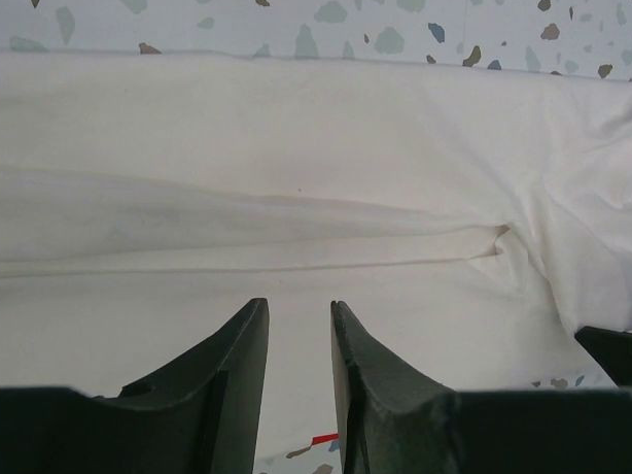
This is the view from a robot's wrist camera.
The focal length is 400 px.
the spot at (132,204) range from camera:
8.0in
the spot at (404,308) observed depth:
11.4in
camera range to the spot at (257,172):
9.0in
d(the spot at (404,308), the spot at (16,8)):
10.6in
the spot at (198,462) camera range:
2.4in
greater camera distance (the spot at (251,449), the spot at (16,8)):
the spot at (16,8)
